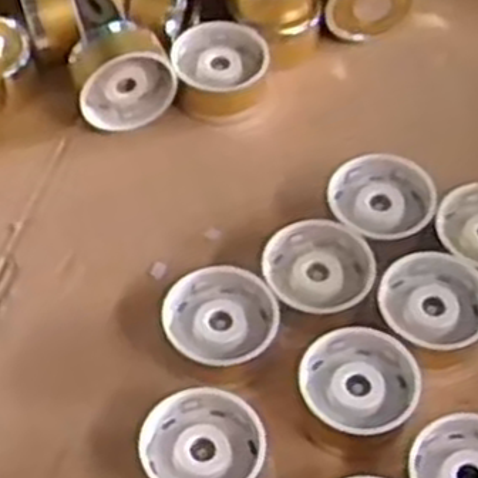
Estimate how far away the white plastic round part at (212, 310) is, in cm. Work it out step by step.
Edges: (159, 316), (281, 316)
Actual size ~ 7.5 cm
Size in the image = 281 - 159 = 122 px
Focal length ~ 1020 px
Depth = focal length * actual size / size in the image = 1020 * 7.5 / 122 = 62.7 cm
